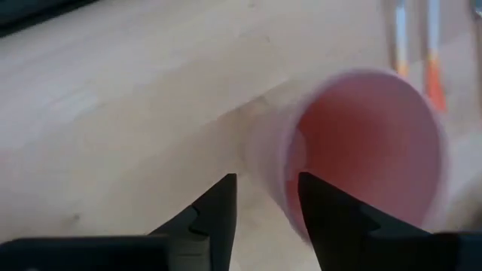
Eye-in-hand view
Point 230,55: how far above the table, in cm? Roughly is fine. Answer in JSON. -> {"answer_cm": 0}
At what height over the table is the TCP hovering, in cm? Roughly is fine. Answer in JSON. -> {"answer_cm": 9}
